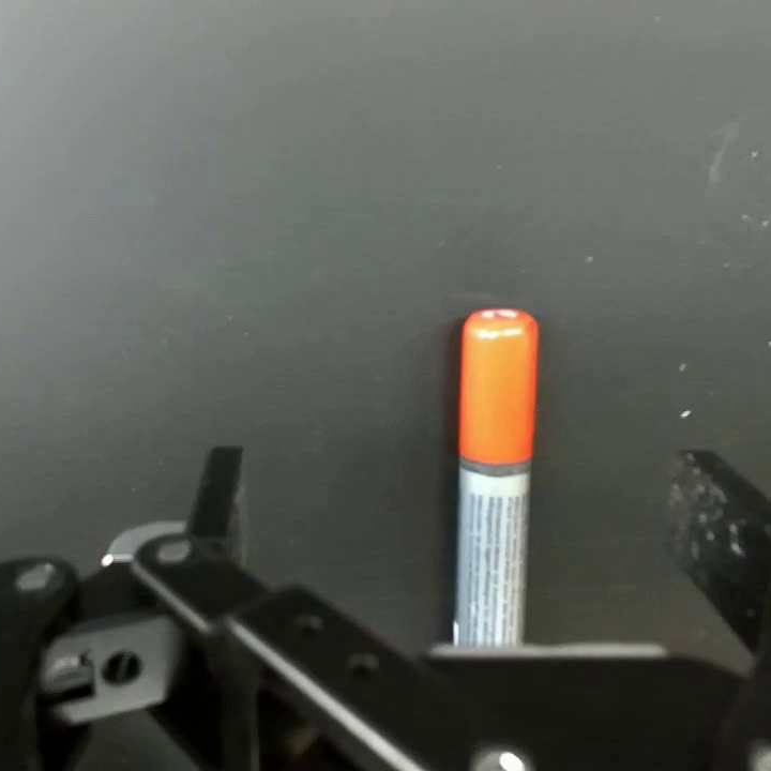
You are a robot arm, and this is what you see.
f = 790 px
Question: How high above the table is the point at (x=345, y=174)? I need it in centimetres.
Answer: 0.0

